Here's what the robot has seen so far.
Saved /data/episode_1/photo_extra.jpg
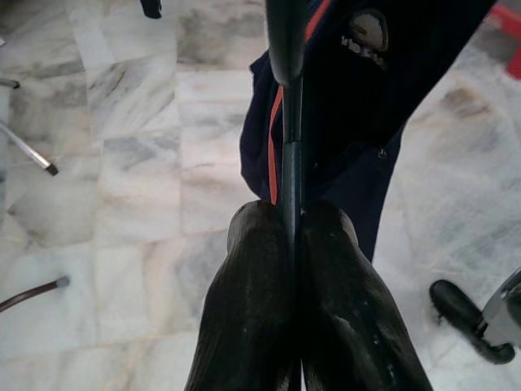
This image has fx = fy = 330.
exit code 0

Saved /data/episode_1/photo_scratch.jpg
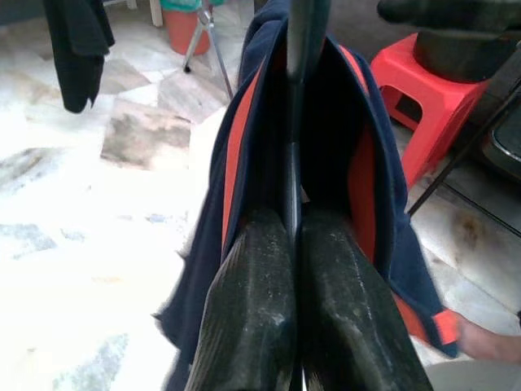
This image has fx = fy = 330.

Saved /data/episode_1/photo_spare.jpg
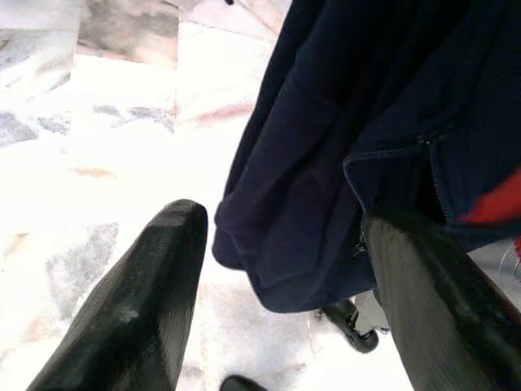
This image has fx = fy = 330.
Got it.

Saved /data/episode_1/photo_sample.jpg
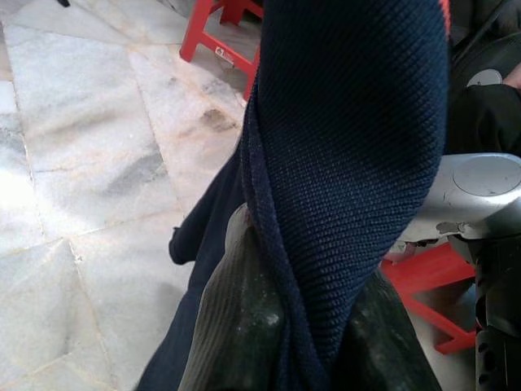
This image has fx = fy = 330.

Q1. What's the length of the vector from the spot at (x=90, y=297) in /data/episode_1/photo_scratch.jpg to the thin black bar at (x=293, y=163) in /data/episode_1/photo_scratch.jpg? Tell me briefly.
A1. Estimated: 92.2 cm.

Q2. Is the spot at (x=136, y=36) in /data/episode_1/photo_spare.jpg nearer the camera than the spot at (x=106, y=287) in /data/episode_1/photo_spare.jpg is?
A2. no

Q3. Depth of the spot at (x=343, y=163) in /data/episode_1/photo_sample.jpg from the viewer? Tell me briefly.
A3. It's roughly 6.1 cm from the lens.

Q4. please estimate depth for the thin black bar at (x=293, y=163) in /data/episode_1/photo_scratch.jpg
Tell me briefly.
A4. Roughly 8.8 cm from the viewpoint.

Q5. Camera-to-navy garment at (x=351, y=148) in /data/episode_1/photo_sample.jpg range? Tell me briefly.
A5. It's about 6.0 cm away.

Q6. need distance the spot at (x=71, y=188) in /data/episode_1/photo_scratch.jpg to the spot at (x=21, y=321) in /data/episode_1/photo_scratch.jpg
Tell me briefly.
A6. Looks like 40.8 cm.

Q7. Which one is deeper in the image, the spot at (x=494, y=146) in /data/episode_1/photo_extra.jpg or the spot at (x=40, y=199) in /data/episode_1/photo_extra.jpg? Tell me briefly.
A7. Looks like the spot at (x=40, y=199) in /data/episode_1/photo_extra.jpg.

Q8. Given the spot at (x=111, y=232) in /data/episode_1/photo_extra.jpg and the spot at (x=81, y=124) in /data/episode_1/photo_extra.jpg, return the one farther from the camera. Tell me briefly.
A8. the spot at (x=81, y=124) in /data/episode_1/photo_extra.jpg

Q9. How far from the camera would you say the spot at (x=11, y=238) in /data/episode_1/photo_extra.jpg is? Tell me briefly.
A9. It's about 96.2 cm away.

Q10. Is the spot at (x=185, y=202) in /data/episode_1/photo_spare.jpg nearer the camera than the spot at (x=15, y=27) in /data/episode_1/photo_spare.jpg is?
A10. yes

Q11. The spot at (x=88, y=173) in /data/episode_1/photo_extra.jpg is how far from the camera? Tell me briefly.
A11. I'd say 99.7 cm.

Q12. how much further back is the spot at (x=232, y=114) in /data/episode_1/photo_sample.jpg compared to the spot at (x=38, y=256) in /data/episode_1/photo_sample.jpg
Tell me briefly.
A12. My estimate is 40.2 cm.

